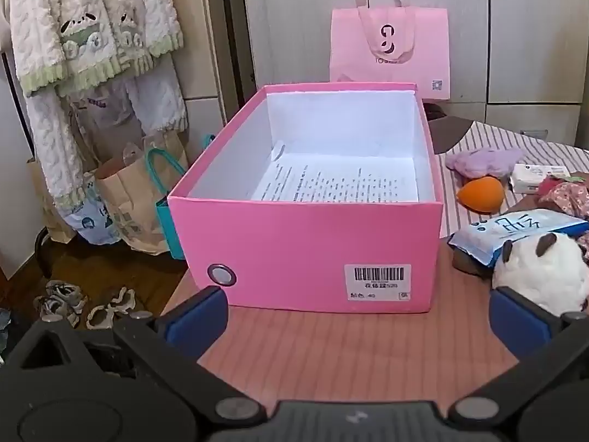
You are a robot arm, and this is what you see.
A point further along the ray from the pink tote past the orange sponge lies on which side of the orange sponge, right or left?
Right
Moving straight from the camera at a steady speed, which of the orange sponge or the pink tote would be reached sooner?
The orange sponge
Which side of the image is free of the orange sponge, right or left?
Left
To drag a cursor across this photo from the white panda plush to the pink tote, which way would you move the mouse, right or left?
Left
When the white panda plush is dragged toward the photo's centre, which side of it trails, left or right?
Right
Using a camera frame where z increases straight out from the lens, is the z value of the orange sponge smaller than that of the white panda plush?
No
